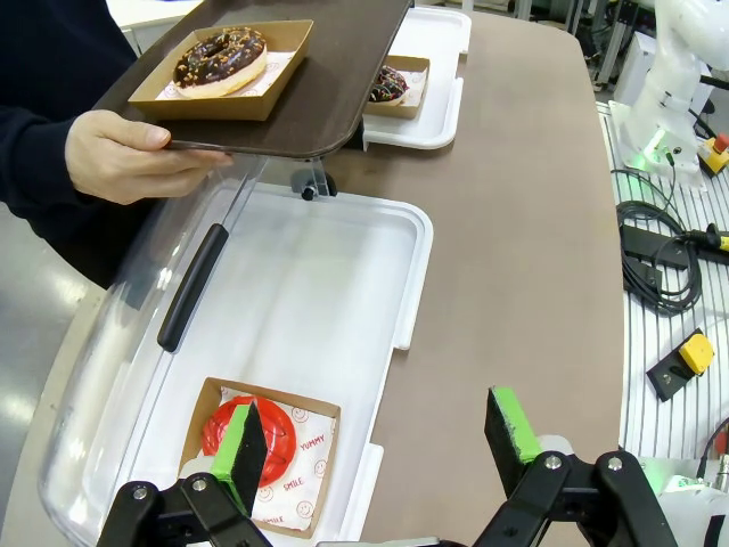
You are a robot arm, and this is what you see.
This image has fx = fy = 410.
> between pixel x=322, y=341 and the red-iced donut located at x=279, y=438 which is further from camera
Pixel x=322, y=341
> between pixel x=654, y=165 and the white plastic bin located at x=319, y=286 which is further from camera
Pixel x=654, y=165
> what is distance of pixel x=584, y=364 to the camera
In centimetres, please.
41.0 centimetres
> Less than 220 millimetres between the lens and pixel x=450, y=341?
No
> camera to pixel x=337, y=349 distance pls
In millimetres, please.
431 millimetres
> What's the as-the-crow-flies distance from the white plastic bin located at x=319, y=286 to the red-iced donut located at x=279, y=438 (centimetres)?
18.0 centimetres
